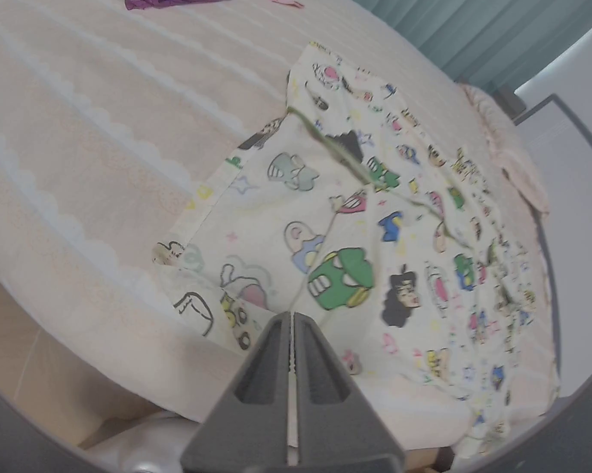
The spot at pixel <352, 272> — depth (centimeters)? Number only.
17.9
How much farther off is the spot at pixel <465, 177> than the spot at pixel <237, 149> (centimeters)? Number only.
18.8
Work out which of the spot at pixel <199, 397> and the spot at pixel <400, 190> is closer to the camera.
spot at pixel <199, 397>
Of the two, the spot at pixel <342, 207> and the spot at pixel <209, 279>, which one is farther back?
spot at pixel <342, 207>
